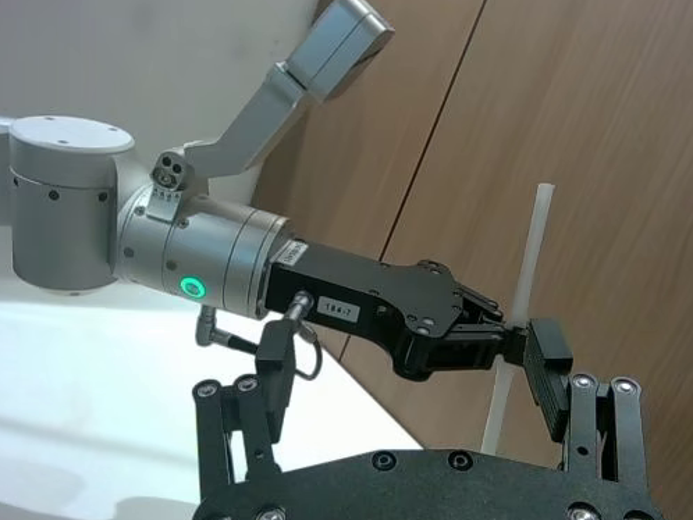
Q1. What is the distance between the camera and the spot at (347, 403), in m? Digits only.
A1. 0.710

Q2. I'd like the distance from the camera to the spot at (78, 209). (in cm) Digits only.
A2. 28.3

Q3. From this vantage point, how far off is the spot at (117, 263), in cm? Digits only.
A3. 29.3

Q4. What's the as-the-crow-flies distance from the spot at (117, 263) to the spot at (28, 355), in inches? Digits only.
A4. 15.0

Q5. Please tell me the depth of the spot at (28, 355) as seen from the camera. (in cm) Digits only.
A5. 59.2

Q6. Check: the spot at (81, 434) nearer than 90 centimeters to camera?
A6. Yep

